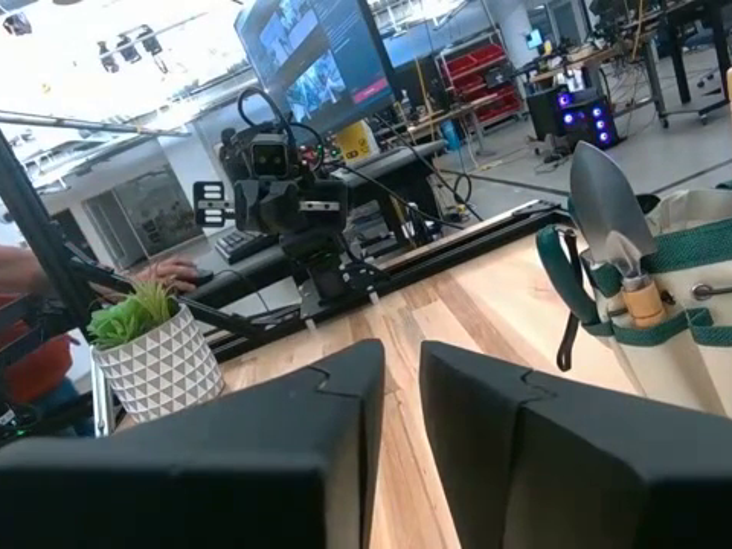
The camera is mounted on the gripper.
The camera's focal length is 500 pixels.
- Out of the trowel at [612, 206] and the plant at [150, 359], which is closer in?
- The trowel.
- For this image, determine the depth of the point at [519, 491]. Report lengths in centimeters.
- Approx. 6.5 cm.
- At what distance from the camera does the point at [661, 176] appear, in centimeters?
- Approx. 354.8 cm.
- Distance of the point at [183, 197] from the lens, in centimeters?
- Approx. 494.7 cm.
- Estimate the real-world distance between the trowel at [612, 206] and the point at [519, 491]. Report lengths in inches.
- Approx. 9.3 in.
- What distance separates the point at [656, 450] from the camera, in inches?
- Approx. 1.8 in.
